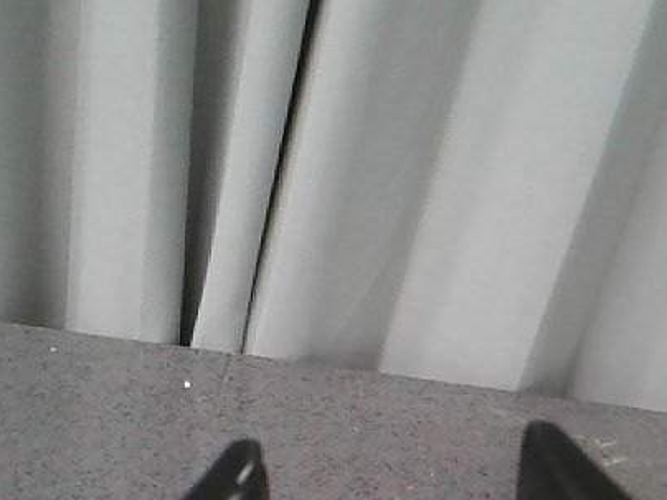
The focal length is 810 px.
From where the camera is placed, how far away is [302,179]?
598 mm

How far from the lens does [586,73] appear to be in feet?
1.863

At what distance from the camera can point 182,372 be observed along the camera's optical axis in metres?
0.638

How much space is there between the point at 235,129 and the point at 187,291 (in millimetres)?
154

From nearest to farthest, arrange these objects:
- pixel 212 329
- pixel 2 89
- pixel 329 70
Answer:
1. pixel 329 70
2. pixel 2 89
3. pixel 212 329

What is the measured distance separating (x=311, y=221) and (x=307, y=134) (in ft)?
0.223

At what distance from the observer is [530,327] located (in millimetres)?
652

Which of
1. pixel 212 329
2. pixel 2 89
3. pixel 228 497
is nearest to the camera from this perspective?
pixel 228 497

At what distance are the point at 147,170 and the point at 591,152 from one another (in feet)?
1.056

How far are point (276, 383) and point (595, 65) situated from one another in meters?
0.336

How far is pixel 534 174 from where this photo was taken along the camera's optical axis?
60.6 centimetres

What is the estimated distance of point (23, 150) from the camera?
0.635 meters

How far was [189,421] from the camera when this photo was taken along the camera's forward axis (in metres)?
0.586

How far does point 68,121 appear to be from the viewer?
0.619 metres

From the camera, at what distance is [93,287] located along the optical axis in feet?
2.182

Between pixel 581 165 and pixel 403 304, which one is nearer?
pixel 581 165

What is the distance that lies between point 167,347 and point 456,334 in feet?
0.781

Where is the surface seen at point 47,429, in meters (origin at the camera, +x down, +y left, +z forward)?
(0.121, 0.191, 0.560)

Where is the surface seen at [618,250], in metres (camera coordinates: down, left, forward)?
(0.000, -0.234, 0.656)

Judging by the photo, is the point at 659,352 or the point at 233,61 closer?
the point at 233,61

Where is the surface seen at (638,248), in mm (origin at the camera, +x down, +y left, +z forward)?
(-1, -249, 652)

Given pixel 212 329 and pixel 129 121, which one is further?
pixel 212 329

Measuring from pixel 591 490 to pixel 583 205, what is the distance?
540 mm
